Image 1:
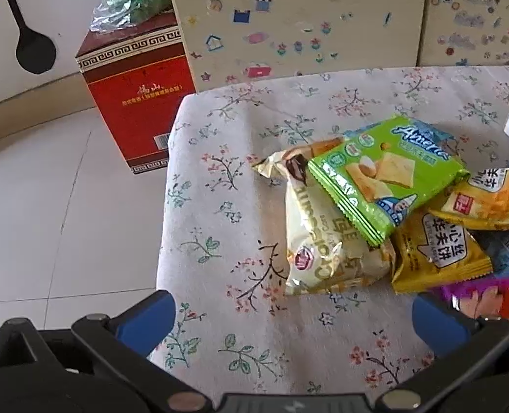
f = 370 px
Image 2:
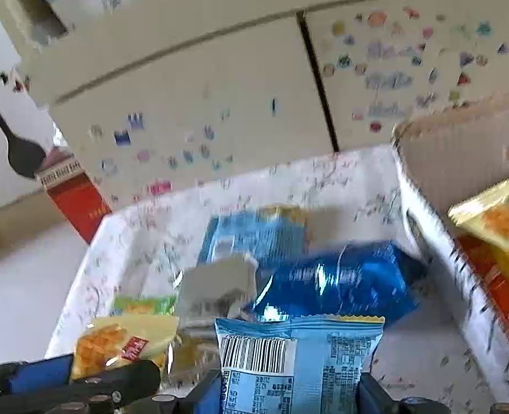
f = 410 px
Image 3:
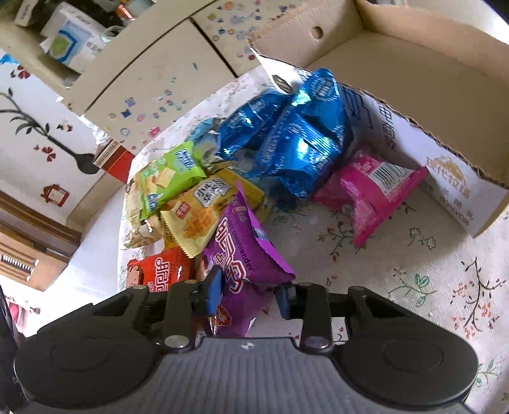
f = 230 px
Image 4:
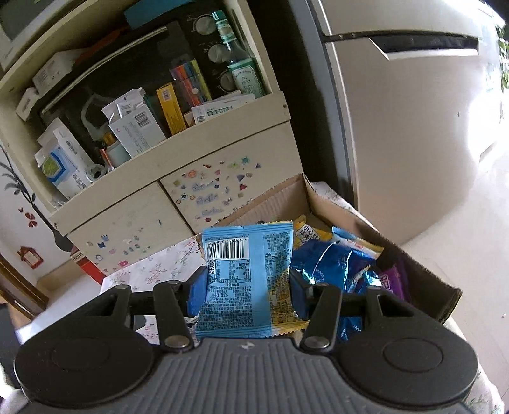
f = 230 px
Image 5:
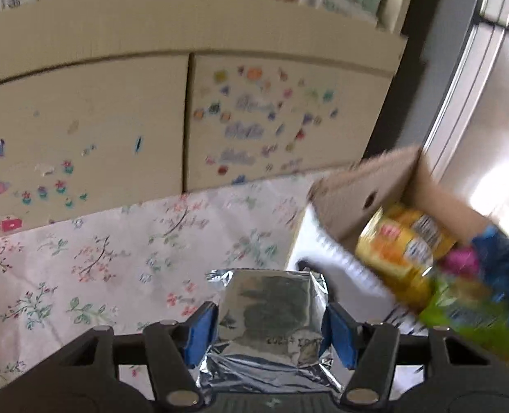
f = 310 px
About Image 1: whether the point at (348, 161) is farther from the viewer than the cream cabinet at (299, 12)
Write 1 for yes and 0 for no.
0
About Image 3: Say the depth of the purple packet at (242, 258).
Roughly 12.3 cm
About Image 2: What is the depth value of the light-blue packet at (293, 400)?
Roughly 12.1 cm
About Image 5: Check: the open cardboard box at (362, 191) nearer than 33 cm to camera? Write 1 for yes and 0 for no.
1
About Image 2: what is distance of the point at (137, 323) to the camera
Roughly 20.8 cm
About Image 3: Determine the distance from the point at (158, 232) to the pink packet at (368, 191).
Roughly 21.2 cm
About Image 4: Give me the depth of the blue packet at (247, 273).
Roughly 12.9 cm
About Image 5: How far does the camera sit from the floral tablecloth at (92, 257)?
Roughly 23.7 cm
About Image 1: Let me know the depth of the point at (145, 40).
Roughly 52.4 cm
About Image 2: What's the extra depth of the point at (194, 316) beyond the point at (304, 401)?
Roughly 14.5 cm
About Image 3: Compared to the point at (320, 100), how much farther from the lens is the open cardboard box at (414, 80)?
Roughly 3.8 cm
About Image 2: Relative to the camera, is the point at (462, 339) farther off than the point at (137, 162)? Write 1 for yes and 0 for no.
0
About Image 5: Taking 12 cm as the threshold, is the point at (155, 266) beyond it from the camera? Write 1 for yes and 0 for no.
1
